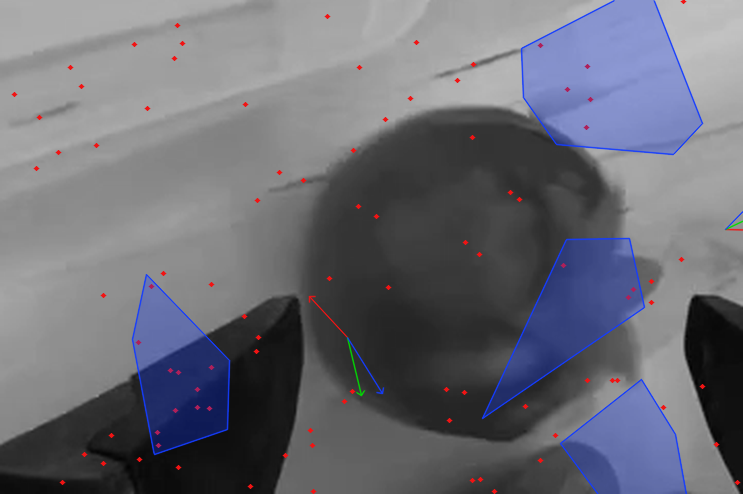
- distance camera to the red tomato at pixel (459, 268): 11.5 cm
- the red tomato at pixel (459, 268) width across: 6.7 cm
